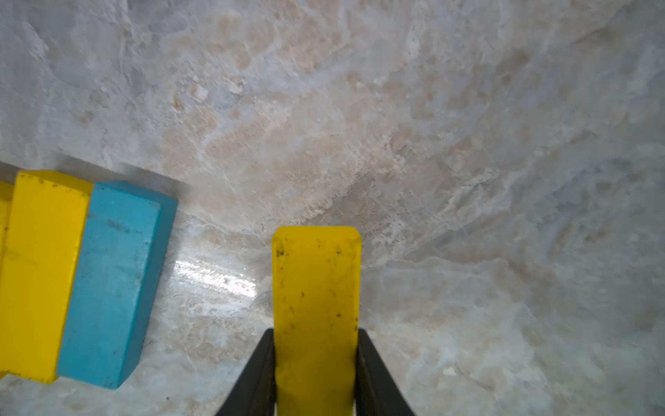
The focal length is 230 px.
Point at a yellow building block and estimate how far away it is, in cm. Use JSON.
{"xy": [315, 253], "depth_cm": 7.4}
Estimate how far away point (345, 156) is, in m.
0.116
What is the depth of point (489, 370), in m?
0.135
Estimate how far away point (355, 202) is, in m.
0.119
